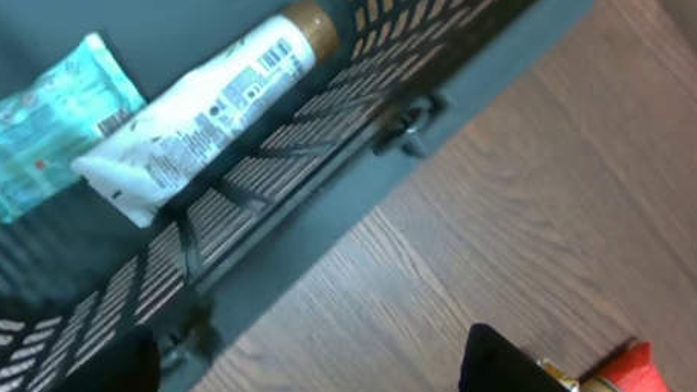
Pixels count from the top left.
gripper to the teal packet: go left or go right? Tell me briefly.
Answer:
Aligning the TCP with the teal packet requires a shift to the left.
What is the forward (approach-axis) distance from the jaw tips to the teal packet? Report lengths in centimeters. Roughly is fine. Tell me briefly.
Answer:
The approach depth from the fingertips to the teal packet is about 24 cm.
